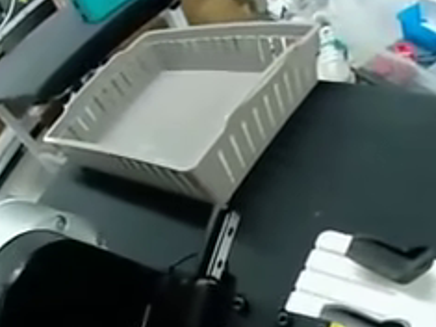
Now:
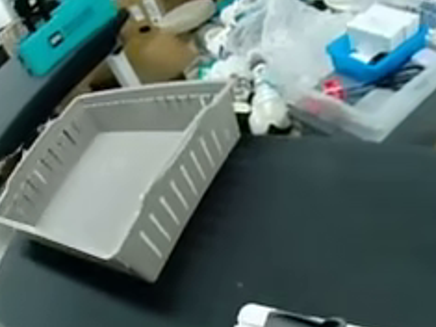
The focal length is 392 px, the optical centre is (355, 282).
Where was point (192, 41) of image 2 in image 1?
[246, 5]
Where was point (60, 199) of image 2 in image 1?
[122, 125]
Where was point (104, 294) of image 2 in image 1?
[165, 216]
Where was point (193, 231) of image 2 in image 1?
[268, 161]
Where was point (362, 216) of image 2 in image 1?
out of view
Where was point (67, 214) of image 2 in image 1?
[132, 137]
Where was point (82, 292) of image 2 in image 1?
[140, 215]
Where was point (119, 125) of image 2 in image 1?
[187, 63]
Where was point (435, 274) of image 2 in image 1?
out of view
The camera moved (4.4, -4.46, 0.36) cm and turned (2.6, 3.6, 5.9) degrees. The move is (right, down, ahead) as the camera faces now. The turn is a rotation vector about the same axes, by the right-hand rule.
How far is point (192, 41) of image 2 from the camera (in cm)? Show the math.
In image 1: (246, 5)
Lens distortion: too large to triangulate
Estimated depth ≈ 162.4 cm
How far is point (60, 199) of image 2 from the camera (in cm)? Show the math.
In image 1: (122, 125)
Lens distortion: too large to triangulate
Estimated depth ≈ 46.8 cm
